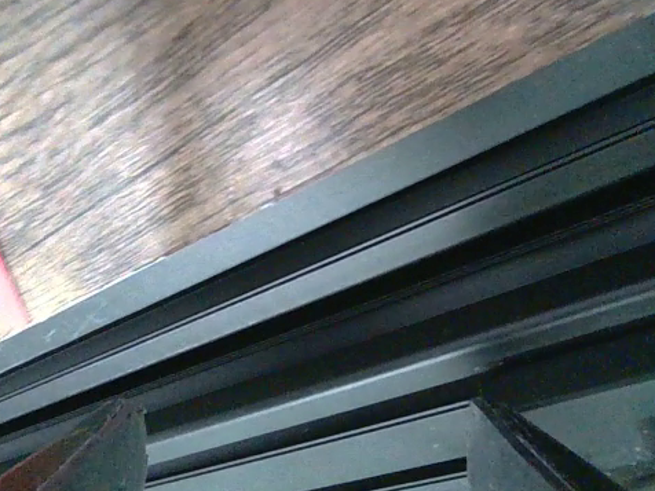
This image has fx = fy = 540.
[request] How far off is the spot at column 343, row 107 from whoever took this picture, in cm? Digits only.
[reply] 7.5
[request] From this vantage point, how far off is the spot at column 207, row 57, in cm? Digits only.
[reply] 7.0
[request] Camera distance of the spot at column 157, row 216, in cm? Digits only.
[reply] 8.9
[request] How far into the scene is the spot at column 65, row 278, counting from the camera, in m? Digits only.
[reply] 0.100
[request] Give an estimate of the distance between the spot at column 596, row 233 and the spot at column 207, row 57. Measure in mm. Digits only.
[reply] 77
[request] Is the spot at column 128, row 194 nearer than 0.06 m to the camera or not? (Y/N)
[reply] N
